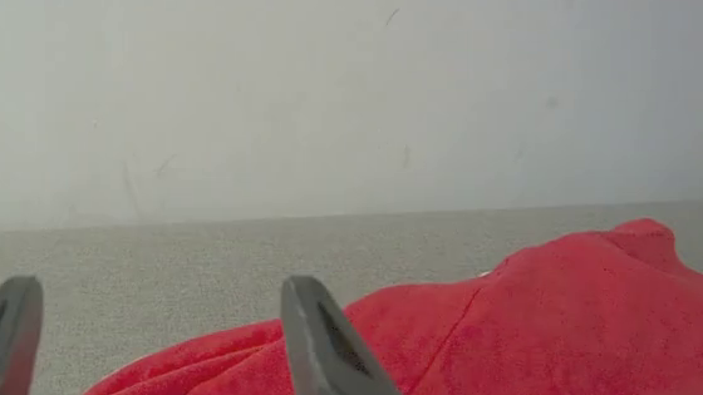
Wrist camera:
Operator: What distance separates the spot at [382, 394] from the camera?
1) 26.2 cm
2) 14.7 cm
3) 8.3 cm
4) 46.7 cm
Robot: 3)
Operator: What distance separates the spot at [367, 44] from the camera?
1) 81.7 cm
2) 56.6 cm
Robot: 2)
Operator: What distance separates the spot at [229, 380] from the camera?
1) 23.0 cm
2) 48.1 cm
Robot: 1)
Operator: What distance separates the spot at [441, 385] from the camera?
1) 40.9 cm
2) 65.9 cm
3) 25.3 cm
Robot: 3)
